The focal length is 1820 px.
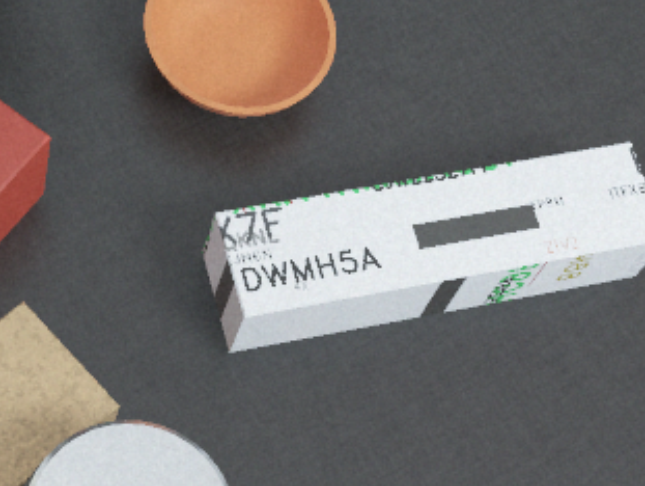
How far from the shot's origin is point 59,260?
73.3 cm

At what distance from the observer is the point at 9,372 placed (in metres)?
0.626

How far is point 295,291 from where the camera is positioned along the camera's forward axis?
0.705m

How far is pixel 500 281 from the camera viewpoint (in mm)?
740

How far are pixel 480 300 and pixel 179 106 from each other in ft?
0.496

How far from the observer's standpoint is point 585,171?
75.4 centimetres

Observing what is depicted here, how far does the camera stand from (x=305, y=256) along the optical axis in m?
0.713

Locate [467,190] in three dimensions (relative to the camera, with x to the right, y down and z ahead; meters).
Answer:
(0.058, -0.021, 0.739)

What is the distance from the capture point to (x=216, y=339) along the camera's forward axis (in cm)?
73.3

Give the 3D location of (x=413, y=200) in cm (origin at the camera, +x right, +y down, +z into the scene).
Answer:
(3.6, -1.7, 73.3)

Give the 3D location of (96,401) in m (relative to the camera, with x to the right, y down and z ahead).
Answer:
(-0.079, 0.055, 0.627)

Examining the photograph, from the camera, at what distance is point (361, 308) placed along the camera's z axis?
72.5 cm

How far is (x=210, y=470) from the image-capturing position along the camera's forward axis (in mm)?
591
